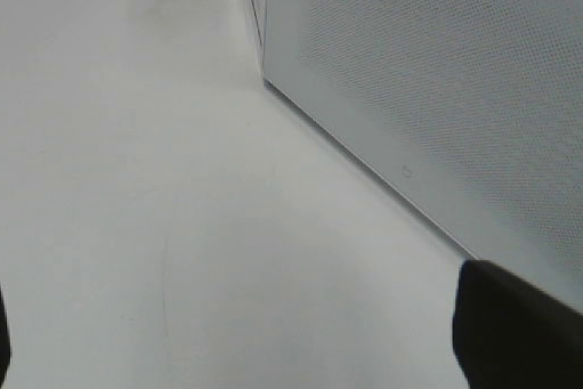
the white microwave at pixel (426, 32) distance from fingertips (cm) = 29
